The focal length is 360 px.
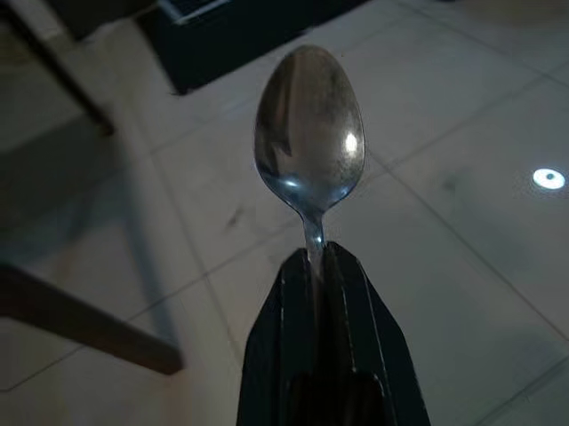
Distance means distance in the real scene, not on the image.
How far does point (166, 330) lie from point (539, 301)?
79.7 cm

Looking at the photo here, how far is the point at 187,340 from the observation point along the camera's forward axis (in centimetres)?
84.2

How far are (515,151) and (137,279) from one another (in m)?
1.014

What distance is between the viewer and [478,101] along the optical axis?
39.85 inches

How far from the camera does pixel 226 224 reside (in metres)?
0.998

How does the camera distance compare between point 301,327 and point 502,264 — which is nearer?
point 301,327

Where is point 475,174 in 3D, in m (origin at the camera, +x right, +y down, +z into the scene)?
(0.452, -0.090, 0.891)

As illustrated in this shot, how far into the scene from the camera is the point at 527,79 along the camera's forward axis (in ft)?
3.316

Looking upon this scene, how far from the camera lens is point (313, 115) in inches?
4.74

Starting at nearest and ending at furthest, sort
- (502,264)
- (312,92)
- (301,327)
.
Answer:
(301,327) → (312,92) → (502,264)

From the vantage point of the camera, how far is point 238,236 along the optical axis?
3.166ft

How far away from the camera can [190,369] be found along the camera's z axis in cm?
80.3

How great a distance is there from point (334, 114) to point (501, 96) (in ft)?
3.556

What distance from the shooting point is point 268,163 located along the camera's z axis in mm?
127

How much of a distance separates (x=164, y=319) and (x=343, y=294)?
0.899 m

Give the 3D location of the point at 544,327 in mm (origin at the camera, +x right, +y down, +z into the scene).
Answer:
(471, 214, 676)

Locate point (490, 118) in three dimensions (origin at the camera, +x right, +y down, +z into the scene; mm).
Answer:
(532, -247, 970)

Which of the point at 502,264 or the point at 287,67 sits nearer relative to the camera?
the point at 287,67

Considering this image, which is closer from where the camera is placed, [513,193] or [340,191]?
[340,191]

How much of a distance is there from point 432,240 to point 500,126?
381mm

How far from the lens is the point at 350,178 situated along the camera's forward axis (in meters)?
0.124

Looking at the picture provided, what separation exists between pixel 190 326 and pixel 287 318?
853mm

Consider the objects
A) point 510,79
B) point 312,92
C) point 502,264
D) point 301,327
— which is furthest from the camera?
point 510,79
